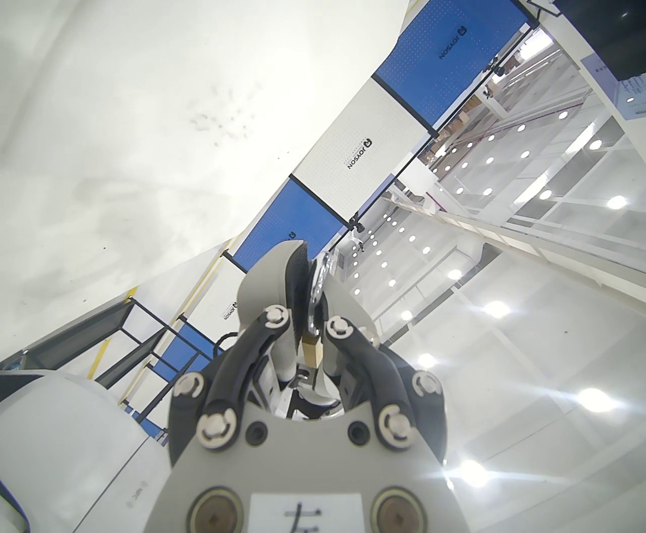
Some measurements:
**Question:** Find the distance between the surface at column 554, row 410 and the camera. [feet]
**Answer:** 15.4

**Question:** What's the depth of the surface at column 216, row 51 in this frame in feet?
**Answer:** 0.5

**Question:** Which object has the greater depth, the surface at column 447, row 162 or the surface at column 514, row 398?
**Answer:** surface at column 447, row 162

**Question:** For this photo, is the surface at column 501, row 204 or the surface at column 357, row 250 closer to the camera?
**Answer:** surface at column 501, row 204

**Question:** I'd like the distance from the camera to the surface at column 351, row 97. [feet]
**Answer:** 1.8

